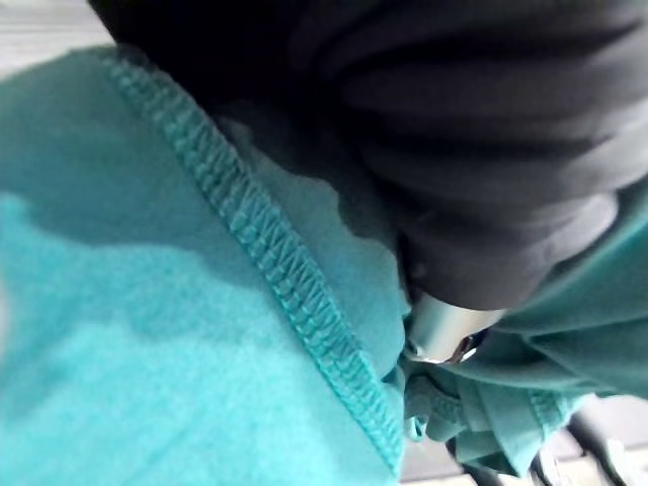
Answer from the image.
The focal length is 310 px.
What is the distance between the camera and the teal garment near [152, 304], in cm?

Approximately 5.4 centimeters.

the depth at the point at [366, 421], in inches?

The point at [366, 421] sits about 2.9 inches away.

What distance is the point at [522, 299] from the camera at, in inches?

The depth is 3.1 inches.

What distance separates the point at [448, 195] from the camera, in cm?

Roughly 6.1 centimeters.

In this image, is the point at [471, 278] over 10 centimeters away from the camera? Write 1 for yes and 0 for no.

0

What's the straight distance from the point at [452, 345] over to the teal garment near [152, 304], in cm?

My estimate is 7.9 centimeters.

